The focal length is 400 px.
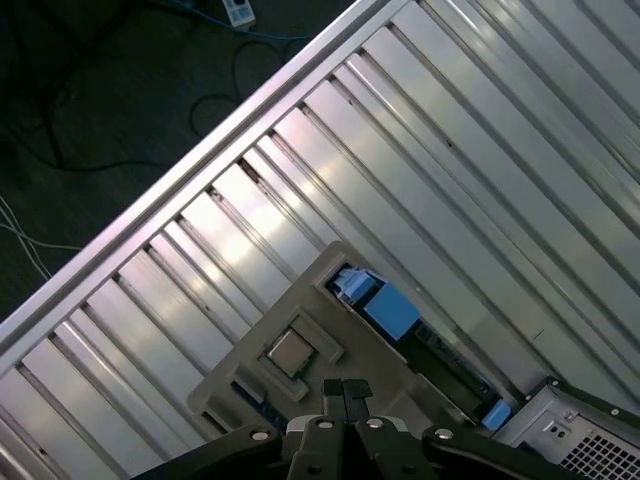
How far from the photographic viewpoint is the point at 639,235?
1.279ft

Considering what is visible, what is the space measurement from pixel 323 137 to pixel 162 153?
95.1 centimetres

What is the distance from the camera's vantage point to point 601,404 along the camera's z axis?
308 millimetres

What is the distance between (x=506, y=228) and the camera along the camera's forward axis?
1.266 feet

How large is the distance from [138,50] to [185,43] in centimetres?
14.3

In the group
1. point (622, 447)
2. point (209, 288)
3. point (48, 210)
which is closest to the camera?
point (622, 447)

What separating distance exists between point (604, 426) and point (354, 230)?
256mm

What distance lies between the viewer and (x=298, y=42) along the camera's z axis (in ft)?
4.037

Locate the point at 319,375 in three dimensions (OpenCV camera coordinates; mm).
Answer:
(2, 120, 364)

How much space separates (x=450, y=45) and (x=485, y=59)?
0.124 ft

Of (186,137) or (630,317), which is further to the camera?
(186,137)

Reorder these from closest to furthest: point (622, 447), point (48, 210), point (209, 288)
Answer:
point (622, 447)
point (209, 288)
point (48, 210)

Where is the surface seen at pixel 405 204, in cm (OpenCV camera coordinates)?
(8.5, -3.9, 38.3)

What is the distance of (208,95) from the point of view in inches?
47.41

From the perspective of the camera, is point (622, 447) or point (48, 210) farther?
point (48, 210)

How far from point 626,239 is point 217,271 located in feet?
1.319

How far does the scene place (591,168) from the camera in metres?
0.391

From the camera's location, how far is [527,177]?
15.30 inches

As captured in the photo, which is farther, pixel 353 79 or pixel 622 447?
pixel 353 79

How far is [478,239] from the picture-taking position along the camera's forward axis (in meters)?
0.385

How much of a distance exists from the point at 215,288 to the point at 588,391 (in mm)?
374

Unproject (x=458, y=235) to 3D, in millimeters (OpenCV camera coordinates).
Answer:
(136, -9, 384)

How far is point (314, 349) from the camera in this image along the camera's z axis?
0.364 meters
